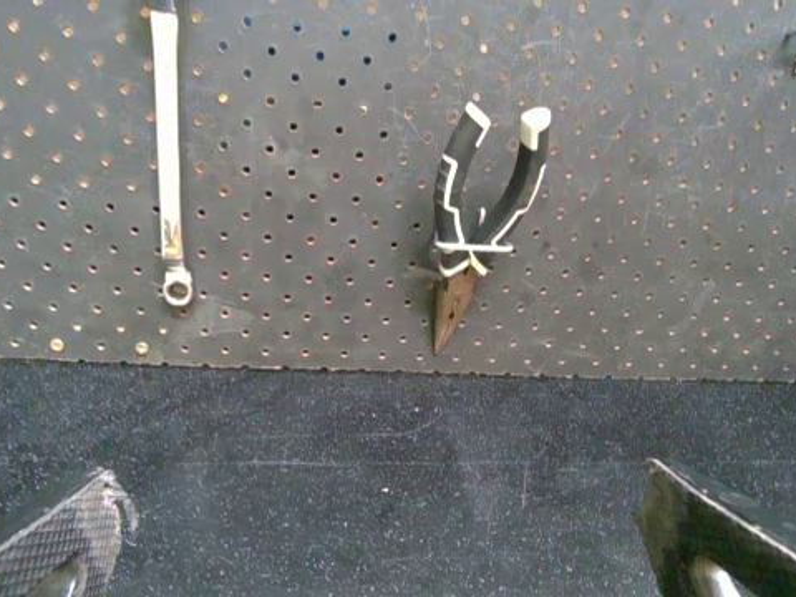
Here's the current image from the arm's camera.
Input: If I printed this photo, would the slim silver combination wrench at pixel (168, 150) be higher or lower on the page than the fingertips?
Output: Higher.
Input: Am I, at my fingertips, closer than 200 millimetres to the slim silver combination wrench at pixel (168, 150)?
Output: No.
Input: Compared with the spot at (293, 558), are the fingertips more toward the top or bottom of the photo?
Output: Top.
